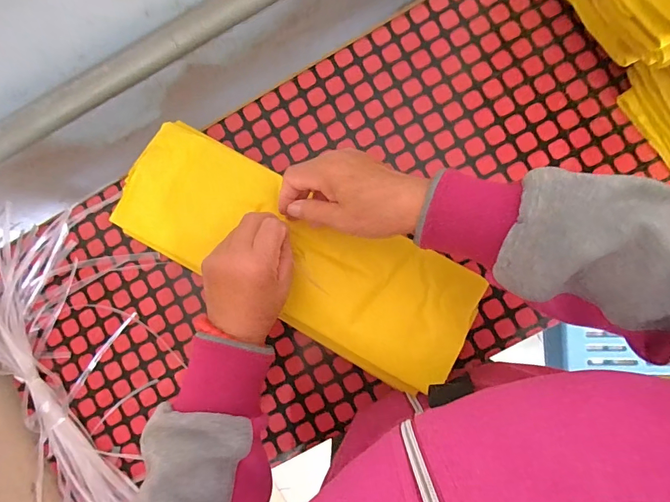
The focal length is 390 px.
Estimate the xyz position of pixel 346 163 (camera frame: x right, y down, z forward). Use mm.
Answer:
(8, -70, 318)

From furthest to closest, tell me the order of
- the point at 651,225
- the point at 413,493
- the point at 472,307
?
the point at 472,307 > the point at 651,225 > the point at 413,493

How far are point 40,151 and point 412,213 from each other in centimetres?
58.3

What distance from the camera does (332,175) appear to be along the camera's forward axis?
317 mm

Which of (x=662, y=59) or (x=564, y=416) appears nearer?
(x=564, y=416)

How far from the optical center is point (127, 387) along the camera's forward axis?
0.47 m

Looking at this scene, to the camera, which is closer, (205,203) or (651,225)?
(651,225)

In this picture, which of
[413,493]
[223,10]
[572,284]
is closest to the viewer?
[413,493]

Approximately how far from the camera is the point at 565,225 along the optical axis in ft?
0.86

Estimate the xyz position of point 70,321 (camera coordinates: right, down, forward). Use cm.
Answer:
(-34.5, 9.1, 48.0)

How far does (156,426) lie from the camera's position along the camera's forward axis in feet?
0.96

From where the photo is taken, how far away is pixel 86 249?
1.594 ft

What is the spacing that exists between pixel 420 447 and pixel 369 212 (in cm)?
16.4

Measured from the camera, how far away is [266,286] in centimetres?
31.9

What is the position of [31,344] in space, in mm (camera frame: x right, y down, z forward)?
(-391, 121, 469)

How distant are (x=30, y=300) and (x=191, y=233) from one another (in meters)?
0.28

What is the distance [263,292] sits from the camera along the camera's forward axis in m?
0.32

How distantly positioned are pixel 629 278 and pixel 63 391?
58.6 centimetres

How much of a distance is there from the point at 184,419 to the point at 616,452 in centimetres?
25.7

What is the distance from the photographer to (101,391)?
0.47 m

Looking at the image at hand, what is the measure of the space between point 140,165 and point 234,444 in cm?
28.4

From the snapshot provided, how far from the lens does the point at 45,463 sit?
443mm

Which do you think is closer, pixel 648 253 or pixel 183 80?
pixel 648 253
